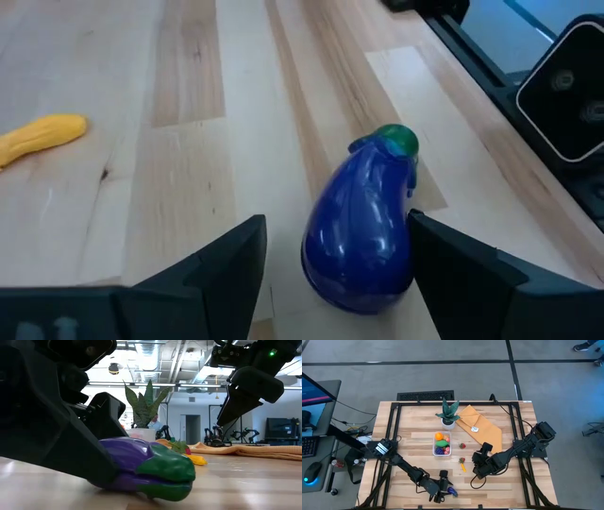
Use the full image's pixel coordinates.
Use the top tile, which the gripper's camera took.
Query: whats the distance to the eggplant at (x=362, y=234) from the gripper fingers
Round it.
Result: 2 cm
